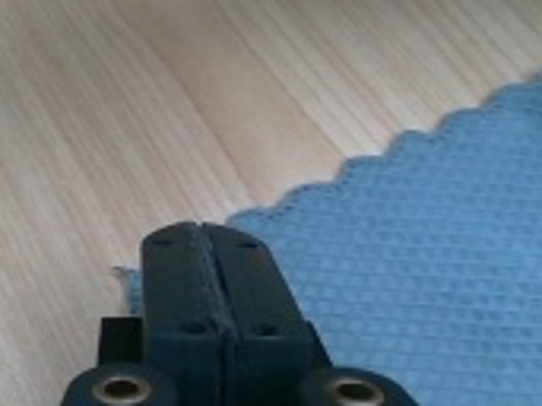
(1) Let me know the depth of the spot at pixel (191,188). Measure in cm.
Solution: 13.5 centimeters from the camera.
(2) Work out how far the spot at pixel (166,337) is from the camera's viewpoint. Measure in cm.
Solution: I'd estimate 7.8 centimeters.
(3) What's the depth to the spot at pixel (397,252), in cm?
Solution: The spot at pixel (397,252) sits about 13.8 centimeters away.
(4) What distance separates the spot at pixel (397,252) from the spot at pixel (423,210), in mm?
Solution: I get 12 millimeters.
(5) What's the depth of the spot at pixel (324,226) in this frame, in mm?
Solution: Somewhere near 137 millimeters.
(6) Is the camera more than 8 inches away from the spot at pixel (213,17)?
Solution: nope
